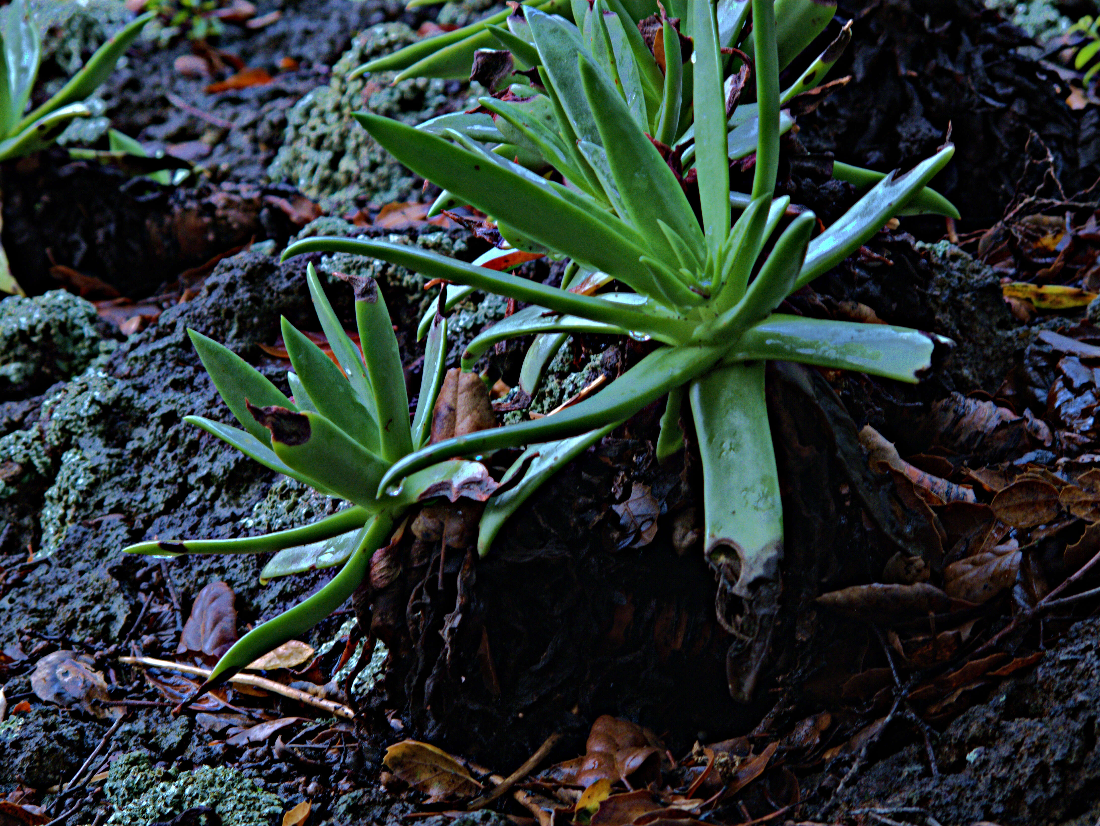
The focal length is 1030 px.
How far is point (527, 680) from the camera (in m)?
0.394
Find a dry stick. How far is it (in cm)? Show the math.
Position in the image: (249, 681)
Edges: (121, 657), (354, 714)
Size in pixels = sqrt((354 - 121)^2 + (714 - 657)^2) = 240 px
Real size ≈ 10.5 cm
Depth = focal length * real size / size in pixels = 1030 * 10.5 / 240 = 45.1 cm
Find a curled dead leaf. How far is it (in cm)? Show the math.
Position in the image: (890, 601)
Edges: (815, 600), (970, 604)
Size in pixels = sqrt((970 - 815)^2 + (604 - 600)^2) = 155 px
Real size ≈ 5.6 cm
Depth = focal length * real size / size in pixels = 1030 * 5.6 / 155 = 37.2 cm
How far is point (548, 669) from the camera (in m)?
0.395
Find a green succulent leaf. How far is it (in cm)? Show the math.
Position in the image: (500, 285)
Edges: (289, 246), (689, 332)
Size in pixels = sqrt((689 - 289)^2 + (332 - 246)^2) = 409 px
Real size ≈ 14.3 cm
Depth = focal length * real size / size in pixels = 1030 * 14.3 / 409 = 36.0 cm
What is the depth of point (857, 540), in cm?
37.8
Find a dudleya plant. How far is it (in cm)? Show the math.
Position in the image: (327, 453)
Edges: (221, 681), (376, 284)
Size in pixels = sqrt((376 - 221)^2 + (681 - 284)^2) = 426 px
Real size ≈ 16.6 cm
Depth = focal length * real size / size in pixels = 1030 * 16.6 / 426 = 40.1 cm
